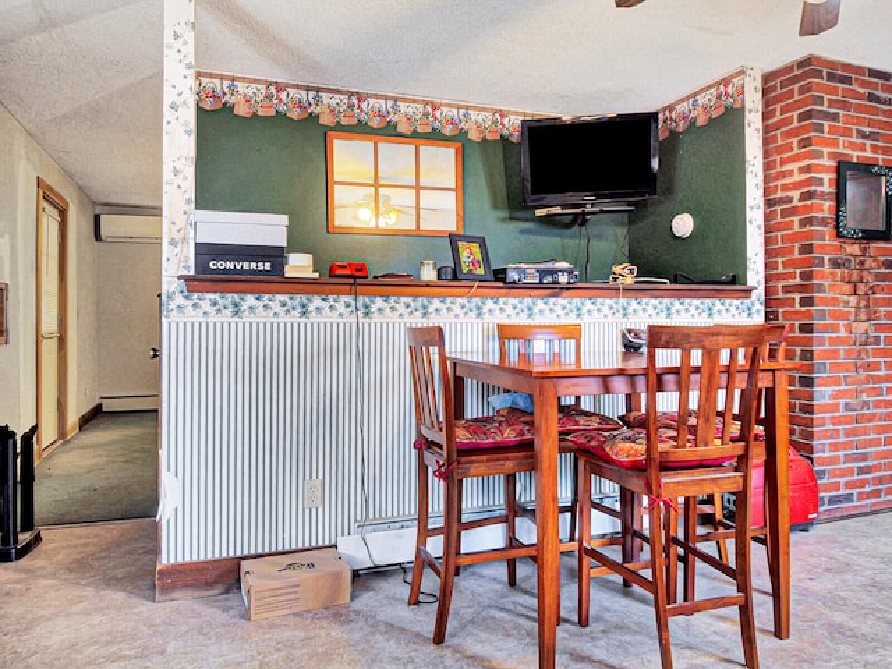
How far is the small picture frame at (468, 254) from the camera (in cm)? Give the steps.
Edges: (471, 234), (471, 280)
Physical size ≈ 21.9 cm
Apparent size = 280 - 234 = 46 px
Focal length ≈ 630 px
Depth = focal length × physical size / apparent size = 630 × 21.9 / 46 = 299.9 cm
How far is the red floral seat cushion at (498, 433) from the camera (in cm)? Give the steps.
Edges: (455, 435), (532, 429)
Physical size ≈ 27.1 cm
Apparent size = √((532 - 455)² + (435 - 429)²) = 77 px
Depth = focal length × physical size / apparent size = 630 × 27.1 / 77 = 221.7 cm
